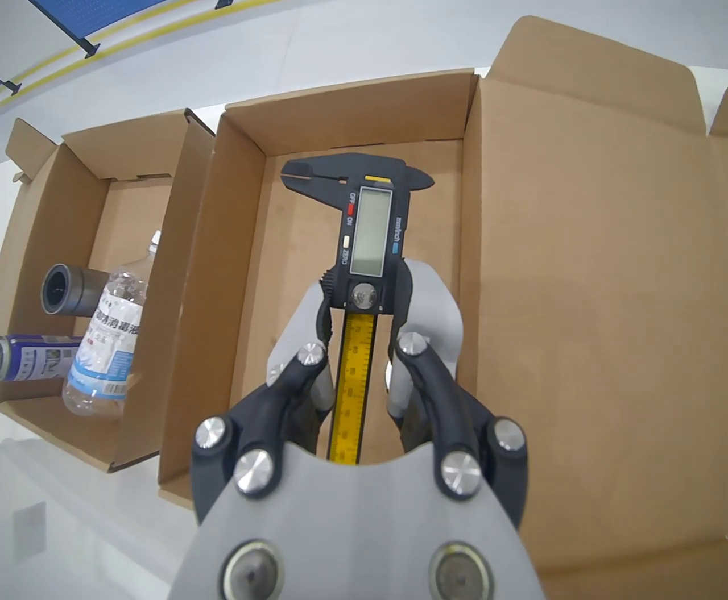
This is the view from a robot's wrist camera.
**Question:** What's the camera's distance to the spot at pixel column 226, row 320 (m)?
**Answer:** about 0.250m

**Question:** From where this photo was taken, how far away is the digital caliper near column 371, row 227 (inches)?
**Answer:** about 5.1in

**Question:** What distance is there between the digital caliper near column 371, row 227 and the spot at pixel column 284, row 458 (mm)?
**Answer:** about 98mm

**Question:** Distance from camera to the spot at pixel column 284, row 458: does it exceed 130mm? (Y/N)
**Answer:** N

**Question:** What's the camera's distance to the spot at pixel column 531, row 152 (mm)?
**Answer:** about 172mm

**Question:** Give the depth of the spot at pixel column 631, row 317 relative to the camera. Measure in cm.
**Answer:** about 15.8cm

